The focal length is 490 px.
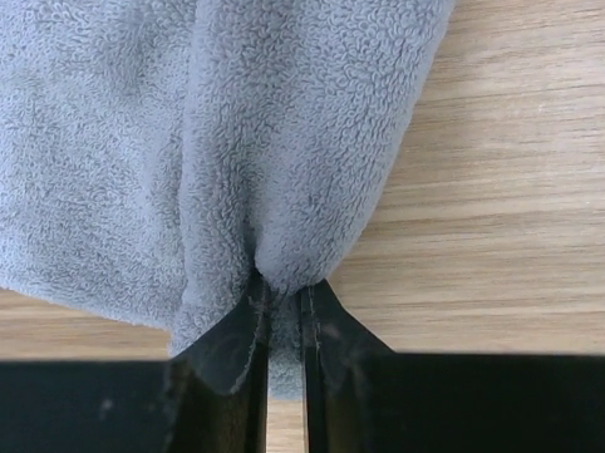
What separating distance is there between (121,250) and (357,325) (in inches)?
2.99

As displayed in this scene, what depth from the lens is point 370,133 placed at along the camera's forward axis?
0.120 m

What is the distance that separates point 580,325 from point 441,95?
84mm

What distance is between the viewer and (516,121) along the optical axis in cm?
13.0

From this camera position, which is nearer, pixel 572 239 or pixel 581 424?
pixel 581 424

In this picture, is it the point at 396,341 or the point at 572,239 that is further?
the point at 396,341

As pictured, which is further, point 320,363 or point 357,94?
point 357,94

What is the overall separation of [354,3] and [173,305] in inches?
3.79

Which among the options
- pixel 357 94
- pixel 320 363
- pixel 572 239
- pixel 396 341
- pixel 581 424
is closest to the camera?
pixel 581 424

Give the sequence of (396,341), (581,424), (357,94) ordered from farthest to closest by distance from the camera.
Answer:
(396,341) > (357,94) > (581,424)

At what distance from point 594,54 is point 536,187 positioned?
0.119 feet

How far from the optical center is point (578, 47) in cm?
12.2

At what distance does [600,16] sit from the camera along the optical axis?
0.119 m

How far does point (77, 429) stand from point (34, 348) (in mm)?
175

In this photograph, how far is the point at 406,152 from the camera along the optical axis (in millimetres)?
137

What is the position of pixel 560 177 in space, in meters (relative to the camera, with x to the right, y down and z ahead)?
(0.071, -0.013, 0.135)

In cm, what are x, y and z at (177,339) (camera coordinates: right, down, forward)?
(-3.7, 3.3, 14.4)

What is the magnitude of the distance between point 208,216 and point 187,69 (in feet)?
0.124

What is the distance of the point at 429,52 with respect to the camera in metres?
0.116

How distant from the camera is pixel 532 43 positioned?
0.403ft

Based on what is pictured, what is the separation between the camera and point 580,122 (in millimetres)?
129

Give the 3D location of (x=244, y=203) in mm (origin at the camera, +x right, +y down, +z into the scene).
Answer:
(-15, -6, 127)

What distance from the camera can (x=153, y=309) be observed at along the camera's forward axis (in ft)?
0.483
